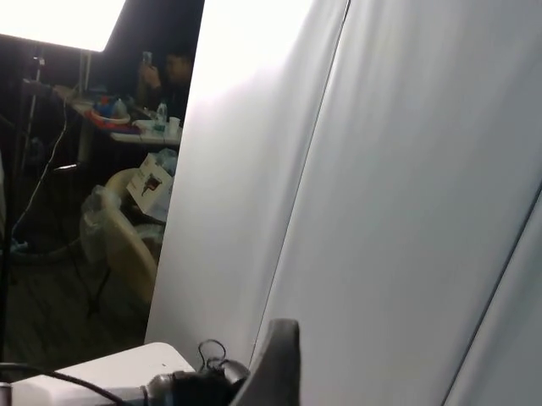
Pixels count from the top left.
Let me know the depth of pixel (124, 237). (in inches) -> 85.1in
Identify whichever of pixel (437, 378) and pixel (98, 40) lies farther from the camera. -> pixel (98, 40)
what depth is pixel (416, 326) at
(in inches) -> 31.1in
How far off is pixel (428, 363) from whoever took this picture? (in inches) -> 30.8in
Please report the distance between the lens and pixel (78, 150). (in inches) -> 132.8in
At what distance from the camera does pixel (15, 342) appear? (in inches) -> 89.6in
